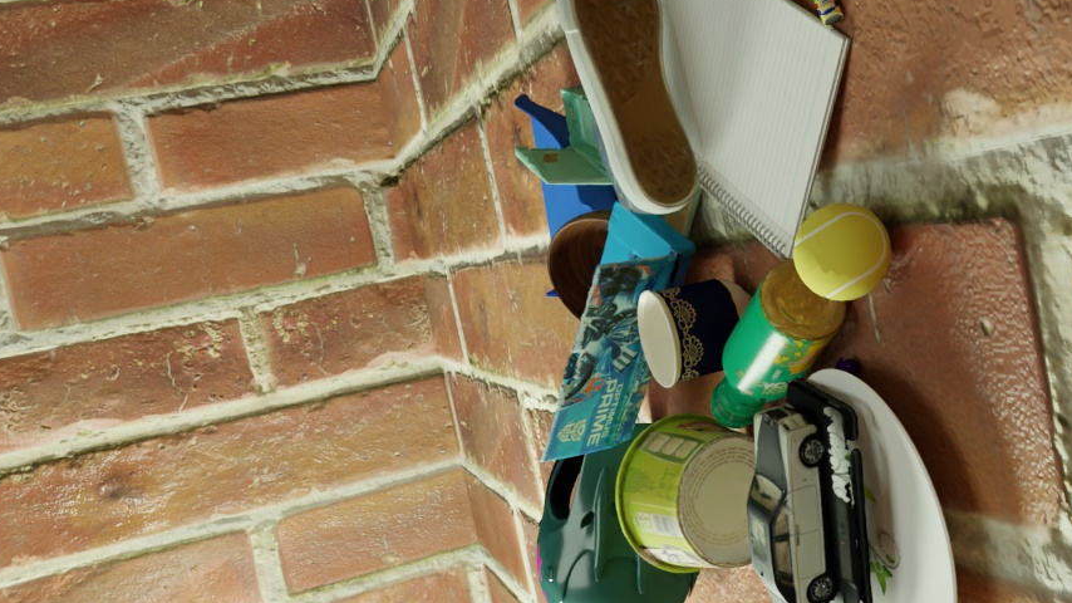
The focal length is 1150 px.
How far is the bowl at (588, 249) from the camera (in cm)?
117.1
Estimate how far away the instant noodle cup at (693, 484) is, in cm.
103.3
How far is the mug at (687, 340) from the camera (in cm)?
102.3
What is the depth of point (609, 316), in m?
1.04
